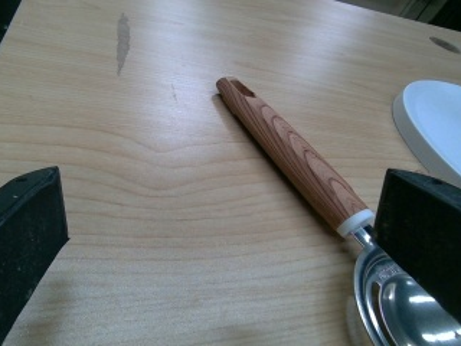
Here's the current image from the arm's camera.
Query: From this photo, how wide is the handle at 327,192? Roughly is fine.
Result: roughly 2 cm
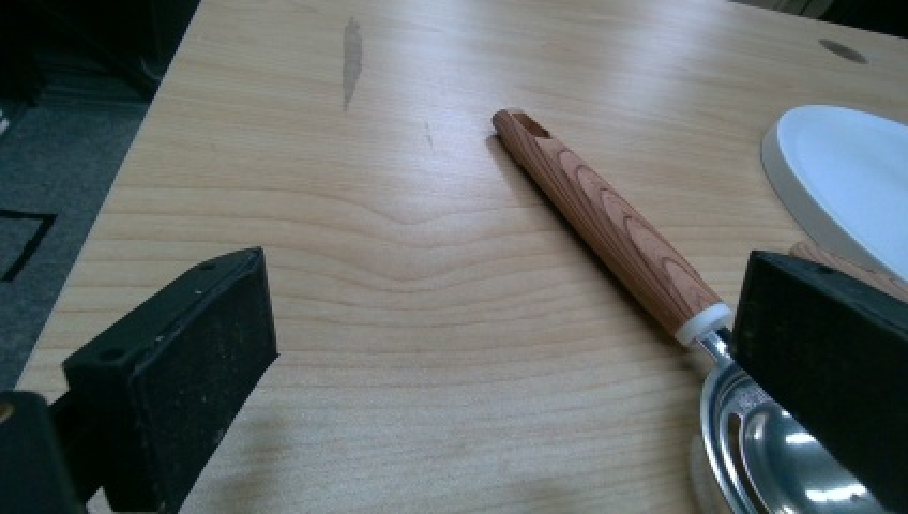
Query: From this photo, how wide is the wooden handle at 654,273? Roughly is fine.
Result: roughly 2 cm
